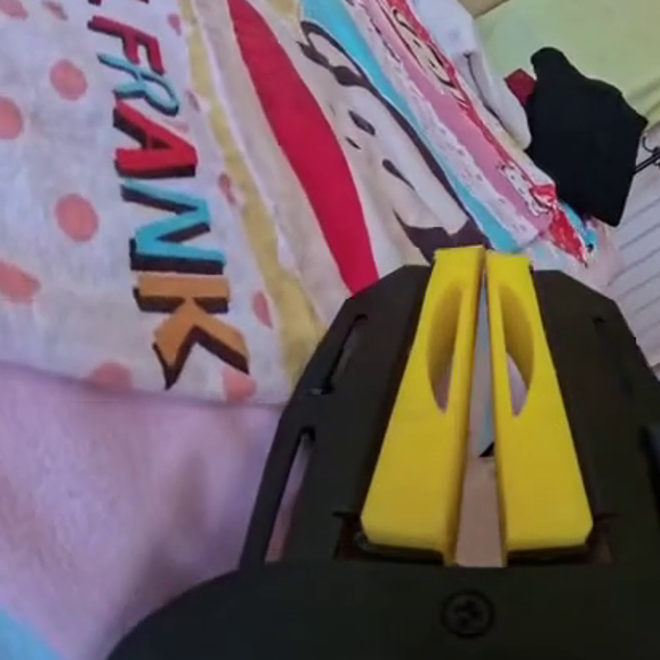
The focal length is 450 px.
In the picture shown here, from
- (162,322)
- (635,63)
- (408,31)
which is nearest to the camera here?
(162,322)

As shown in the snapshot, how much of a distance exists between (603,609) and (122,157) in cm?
12.1

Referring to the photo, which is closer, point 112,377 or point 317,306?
point 112,377

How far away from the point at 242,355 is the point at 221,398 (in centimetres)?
1.2

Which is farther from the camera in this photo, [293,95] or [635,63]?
[635,63]

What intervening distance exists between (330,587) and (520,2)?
2729 mm

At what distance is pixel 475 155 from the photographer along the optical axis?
0.409m

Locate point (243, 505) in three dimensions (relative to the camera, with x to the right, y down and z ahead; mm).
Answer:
(-21, 38, 99)

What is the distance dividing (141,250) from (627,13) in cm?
272.9

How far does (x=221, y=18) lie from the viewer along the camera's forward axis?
155 millimetres

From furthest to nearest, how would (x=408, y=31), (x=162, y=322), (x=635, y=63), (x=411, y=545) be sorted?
1. (x=635, y=63)
2. (x=408, y=31)
3. (x=162, y=322)
4. (x=411, y=545)

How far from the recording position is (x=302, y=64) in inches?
7.56

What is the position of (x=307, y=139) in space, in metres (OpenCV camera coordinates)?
(-0.011, -0.069, 0.162)

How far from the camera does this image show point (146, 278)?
93 mm

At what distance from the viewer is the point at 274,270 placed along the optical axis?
12.4 centimetres

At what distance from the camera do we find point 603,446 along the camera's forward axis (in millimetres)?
65

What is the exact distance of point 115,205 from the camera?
0.303ft

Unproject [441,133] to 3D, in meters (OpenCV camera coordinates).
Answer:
(0.094, -0.177, 0.372)

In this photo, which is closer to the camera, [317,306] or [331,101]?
[317,306]

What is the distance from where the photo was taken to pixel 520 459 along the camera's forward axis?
69 mm

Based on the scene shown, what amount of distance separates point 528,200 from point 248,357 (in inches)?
17.06

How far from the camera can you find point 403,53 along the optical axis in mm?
471

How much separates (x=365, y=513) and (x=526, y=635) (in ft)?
0.102
